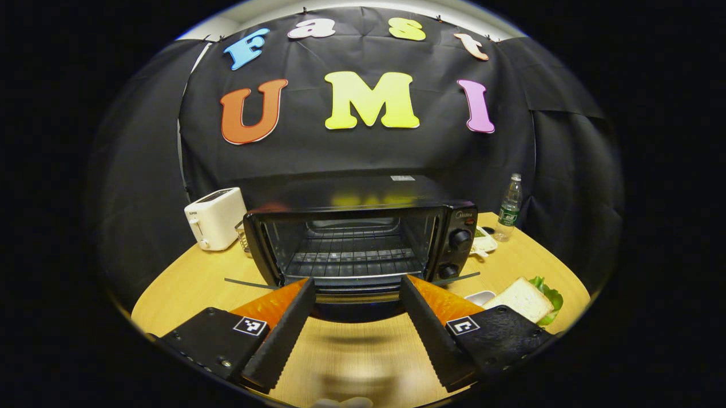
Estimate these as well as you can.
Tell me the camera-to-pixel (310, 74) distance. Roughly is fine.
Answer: 464 mm
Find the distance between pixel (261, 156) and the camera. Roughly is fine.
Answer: 520 mm
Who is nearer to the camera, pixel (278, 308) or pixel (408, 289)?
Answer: pixel (278, 308)
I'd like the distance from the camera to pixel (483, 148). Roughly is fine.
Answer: 571 mm
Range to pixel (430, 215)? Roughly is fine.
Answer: 212 mm
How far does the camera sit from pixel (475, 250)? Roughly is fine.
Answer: 347 mm
